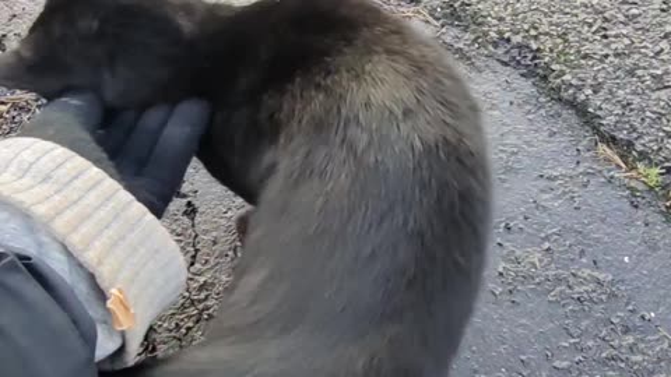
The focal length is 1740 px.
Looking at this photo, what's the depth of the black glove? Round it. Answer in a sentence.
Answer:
The black glove sits about 1.3m away.
